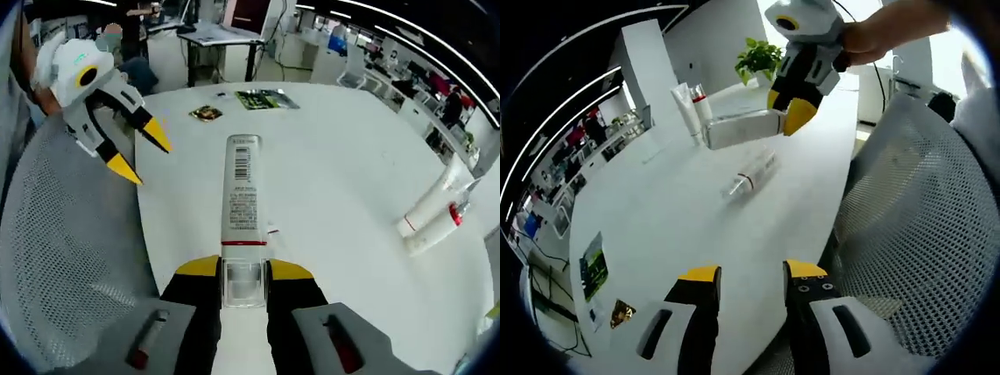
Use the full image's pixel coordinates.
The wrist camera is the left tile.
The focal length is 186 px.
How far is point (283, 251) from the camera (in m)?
0.22
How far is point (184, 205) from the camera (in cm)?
24.3
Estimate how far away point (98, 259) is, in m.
0.15
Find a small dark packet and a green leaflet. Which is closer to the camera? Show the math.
Small dark packet: at (206, 113), depth ≈ 40.0 cm
Green leaflet: at (266, 99), depth ≈ 48.3 cm
Depths: 40.0 < 48.3
Closer: small dark packet
